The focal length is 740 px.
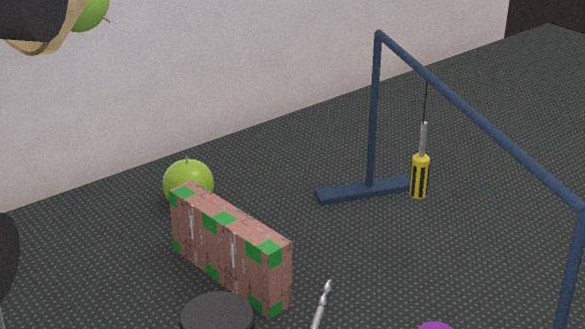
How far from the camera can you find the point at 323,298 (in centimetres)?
87.5

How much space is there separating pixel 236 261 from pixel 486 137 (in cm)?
56.1

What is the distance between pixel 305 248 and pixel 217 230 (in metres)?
0.149

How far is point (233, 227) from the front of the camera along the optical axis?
854 mm

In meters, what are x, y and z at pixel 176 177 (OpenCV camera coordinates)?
(-0.158, 0.017, 1.015)

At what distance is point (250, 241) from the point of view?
831 millimetres

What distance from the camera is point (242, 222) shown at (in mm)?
863

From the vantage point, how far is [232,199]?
1.073m

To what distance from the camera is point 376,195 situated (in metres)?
1.076

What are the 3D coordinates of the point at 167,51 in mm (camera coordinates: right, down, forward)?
(-211, -190, 1249)

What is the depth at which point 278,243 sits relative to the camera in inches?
32.58

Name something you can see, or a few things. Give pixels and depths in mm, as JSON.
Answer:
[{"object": "screwdriver", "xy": [420, 169], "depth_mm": 899}, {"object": "box", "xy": [232, 248], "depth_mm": 859}]

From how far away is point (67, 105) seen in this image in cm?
117.3
